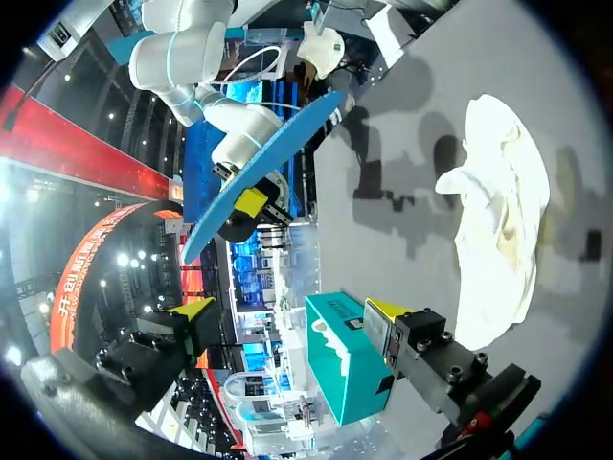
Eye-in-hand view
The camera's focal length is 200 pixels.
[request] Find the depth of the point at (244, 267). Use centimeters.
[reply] ~688.7 cm
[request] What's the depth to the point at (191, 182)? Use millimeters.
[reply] ~2010 mm
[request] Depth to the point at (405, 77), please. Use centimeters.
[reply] ~28.9 cm
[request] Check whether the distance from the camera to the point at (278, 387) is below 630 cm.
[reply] Yes
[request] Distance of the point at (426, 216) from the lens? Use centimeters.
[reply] ~31.9 cm
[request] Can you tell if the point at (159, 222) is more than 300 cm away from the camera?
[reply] Yes
